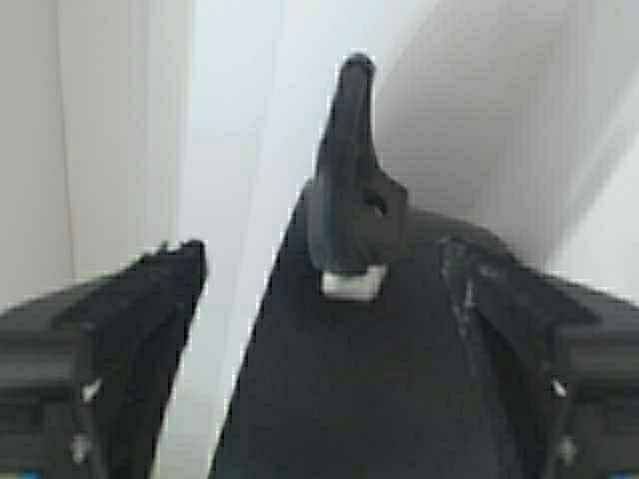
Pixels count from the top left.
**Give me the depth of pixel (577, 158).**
325 millimetres

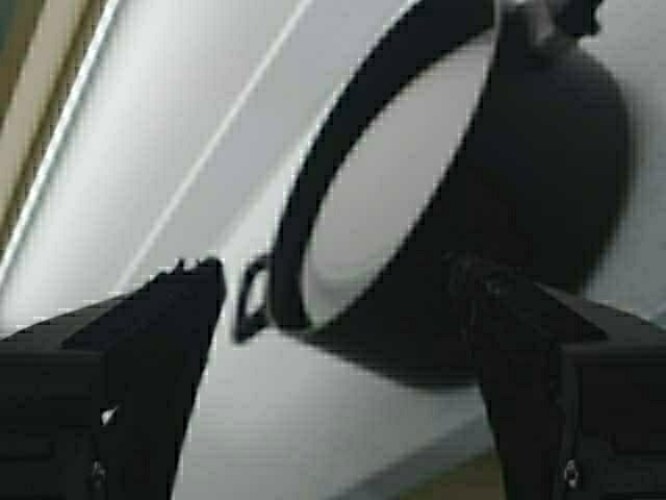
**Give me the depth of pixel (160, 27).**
745 millimetres

